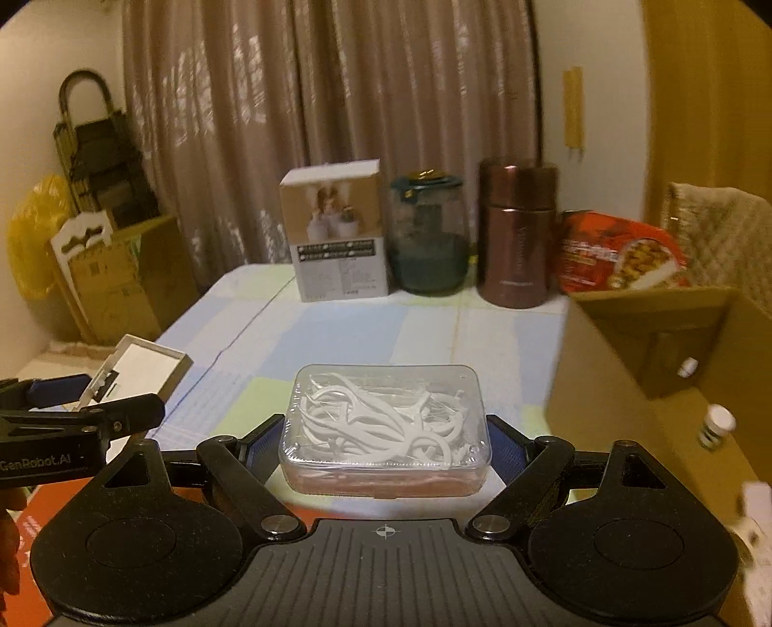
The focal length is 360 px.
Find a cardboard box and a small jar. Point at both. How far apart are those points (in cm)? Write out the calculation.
Cardboard box: pixel (331, 205), depth ≈ 45.2 cm
Small jar: pixel (427, 238), depth ≈ 47.3 cm
Gap across the image ≈ 13.4 cm
Depth gap = 47.3 − 45.2 = 2.1 cm
Distance = √(gap across the image² + depth gap²) = √(13.4² + 2.1²) = 13.6 cm
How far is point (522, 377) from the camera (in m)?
0.359
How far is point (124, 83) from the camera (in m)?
1.150
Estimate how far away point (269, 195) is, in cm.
143.6
